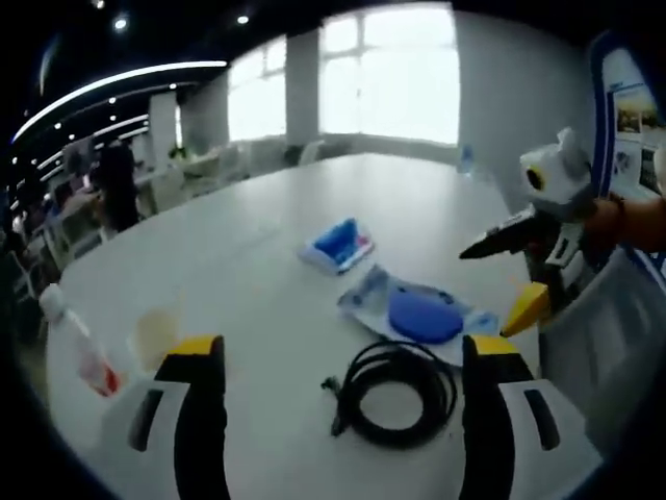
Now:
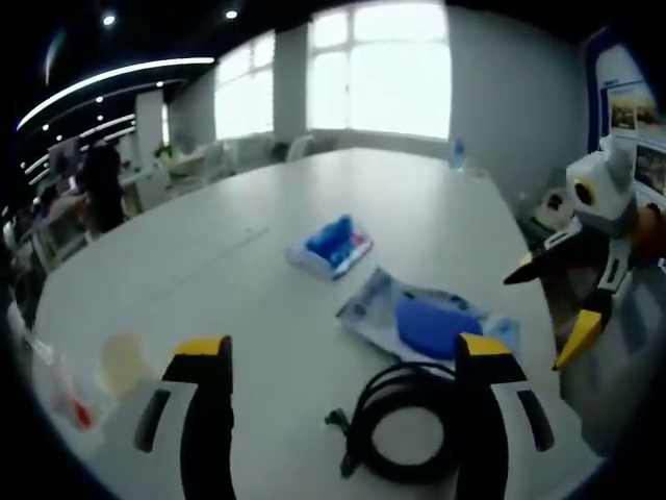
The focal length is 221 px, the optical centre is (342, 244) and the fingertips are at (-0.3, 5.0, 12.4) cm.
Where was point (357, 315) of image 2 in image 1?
[354, 304]
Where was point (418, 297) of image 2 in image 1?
[410, 291]
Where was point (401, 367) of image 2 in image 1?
[384, 344]
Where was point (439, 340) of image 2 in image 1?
[425, 327]
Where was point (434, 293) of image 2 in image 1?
[424, 288]
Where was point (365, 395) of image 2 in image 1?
[353, 369]
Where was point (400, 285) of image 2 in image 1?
[395, 281]
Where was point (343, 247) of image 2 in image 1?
[347, 247]
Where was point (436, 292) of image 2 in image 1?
[426, 287]
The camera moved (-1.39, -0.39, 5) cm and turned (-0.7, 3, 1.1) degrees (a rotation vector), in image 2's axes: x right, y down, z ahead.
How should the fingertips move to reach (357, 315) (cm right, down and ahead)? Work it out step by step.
Match in image 1: (354, 304)
Lens distortion: too large to triangulate
Depth ≈ 24.3 cm
Right of the camera ≈ 1.7 cm
Down from the camera ≈ 8.2 cm
Offset = (right, down, depth) − fingertips = (1.7, 8.2, 24.3) − (-0.3, 5.0, 12.4) = (2.0, 3.2, 11.9) cm
If I closed now, would that point be between the fingertips? no
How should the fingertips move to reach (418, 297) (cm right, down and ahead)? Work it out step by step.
Match in image 1: (410, 291)
Lens distortion: too large to triangulate
Depth ≈ 27.0 cm
Right of the camera ≈ 10.0 cm
Down from the camera ≈ 6.9 cm
Offset = (right, down, depth) − fingertips = (10.0, 6.9, 27.0) − (-0.3, 5.0, 12.4) = (10.3, 1.9, 14.6) cm
If I closed now, would that point be between the fingertips? no
